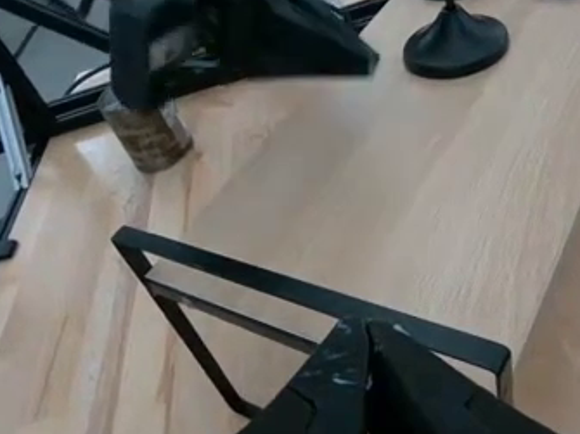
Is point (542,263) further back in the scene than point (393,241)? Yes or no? No
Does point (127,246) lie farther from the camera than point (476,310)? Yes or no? Yes
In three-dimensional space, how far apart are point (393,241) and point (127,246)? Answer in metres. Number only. 0.136
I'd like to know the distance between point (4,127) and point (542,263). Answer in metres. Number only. 0.742
